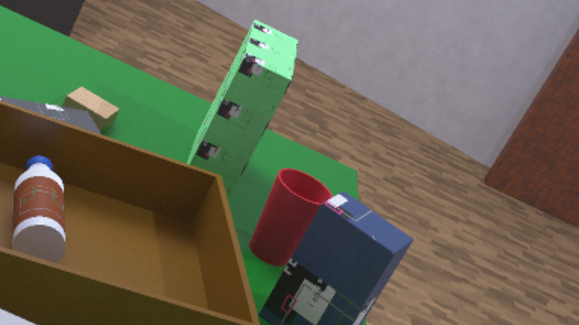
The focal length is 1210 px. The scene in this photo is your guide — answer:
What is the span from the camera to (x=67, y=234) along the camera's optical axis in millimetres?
1321

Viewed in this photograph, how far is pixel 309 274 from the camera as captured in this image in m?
1.336

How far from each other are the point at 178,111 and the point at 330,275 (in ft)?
1.676

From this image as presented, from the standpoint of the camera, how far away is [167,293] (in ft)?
4.319

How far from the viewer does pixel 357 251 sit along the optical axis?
130.6 centimetres

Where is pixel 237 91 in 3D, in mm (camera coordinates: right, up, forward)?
(-64, 88, 1510)

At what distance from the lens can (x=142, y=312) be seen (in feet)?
3.822

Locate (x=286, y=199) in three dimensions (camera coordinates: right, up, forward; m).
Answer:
(-0.004, -0.044, 1.446)

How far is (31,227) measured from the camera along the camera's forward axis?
1.209 meters

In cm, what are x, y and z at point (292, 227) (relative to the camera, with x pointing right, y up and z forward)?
(0.3, -7.7, 145.8)

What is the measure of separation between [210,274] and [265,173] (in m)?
0.369

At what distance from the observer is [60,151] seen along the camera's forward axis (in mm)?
1391

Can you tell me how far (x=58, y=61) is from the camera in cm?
170.3

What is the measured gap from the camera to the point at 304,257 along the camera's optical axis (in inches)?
52.51
